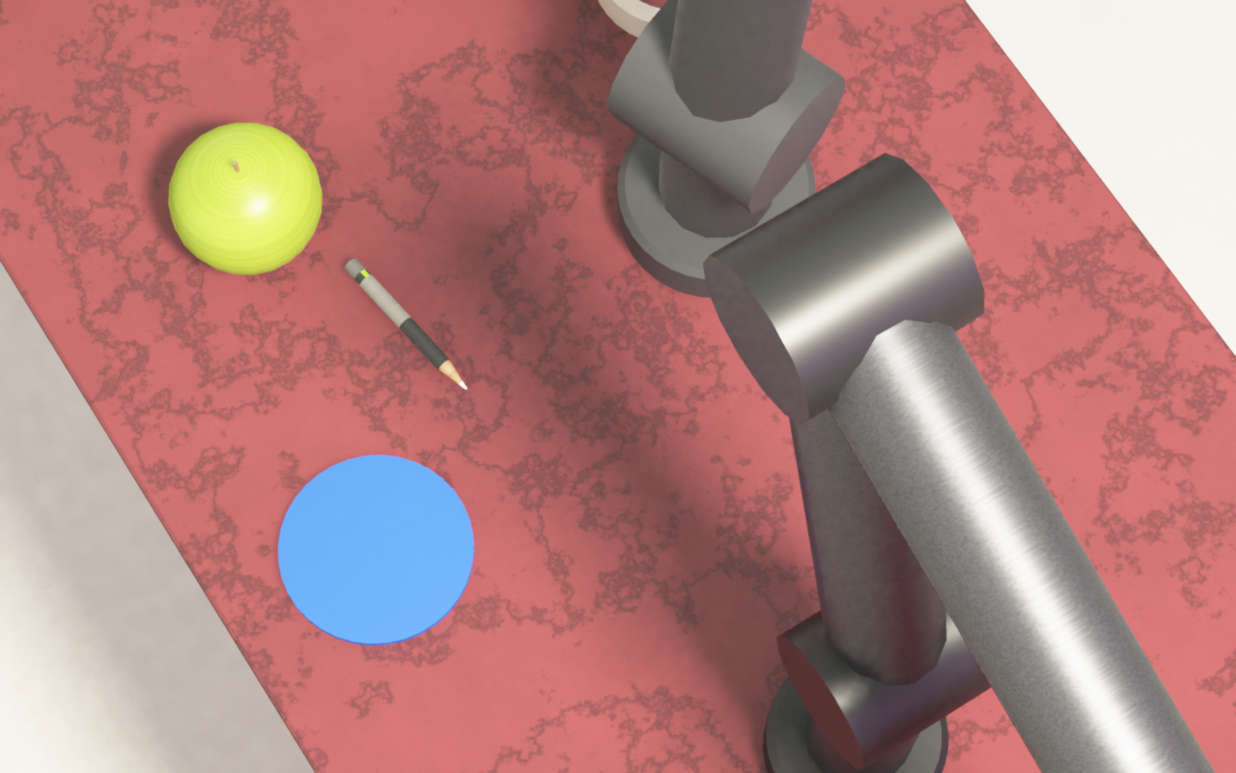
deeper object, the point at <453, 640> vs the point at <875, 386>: the point at <453, 640>
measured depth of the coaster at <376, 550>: 148 cm
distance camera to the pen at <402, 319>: 152 cm
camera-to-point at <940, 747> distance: 142 cm
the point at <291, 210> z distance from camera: 148 cm
